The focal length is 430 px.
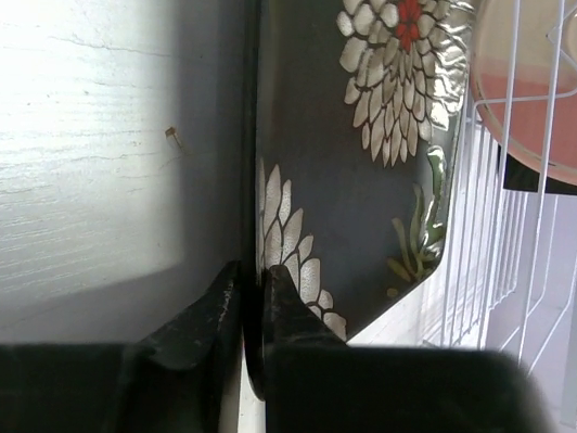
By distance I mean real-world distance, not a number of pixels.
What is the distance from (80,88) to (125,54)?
15 mm

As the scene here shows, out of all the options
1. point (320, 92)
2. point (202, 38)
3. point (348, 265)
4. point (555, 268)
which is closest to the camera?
point (202, 38)

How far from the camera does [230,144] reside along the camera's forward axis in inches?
5.52

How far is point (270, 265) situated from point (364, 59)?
0.099 m

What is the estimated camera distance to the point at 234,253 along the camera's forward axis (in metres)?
0.150

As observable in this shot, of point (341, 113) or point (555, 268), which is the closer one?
point (341, 113)

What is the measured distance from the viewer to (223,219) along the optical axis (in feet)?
0.469

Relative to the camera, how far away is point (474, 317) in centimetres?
53.6

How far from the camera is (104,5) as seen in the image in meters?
0.099

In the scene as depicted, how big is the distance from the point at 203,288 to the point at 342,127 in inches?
3.46

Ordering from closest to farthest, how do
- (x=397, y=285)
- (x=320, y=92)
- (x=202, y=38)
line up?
(x=202, y=38), (x=320, y=92), (x=397, y=285)

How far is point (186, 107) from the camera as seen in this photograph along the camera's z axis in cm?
12.3

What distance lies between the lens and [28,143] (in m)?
0.089

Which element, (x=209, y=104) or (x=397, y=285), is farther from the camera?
(x=397, y=285)

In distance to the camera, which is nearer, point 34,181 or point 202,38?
point 34,181

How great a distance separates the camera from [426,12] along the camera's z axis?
21.9cm

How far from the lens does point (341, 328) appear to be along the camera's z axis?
200mm

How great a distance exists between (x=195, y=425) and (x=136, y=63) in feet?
0.284

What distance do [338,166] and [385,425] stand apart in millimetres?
156

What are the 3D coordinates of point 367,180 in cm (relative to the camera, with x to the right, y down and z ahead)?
(3.7, -1.7, 20.3)

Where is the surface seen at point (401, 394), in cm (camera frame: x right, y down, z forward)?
(0.8, 1.3, 3.2)

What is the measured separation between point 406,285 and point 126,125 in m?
0.193

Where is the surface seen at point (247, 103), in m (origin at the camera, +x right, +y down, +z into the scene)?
(-0.013, -0.036, 0.136)
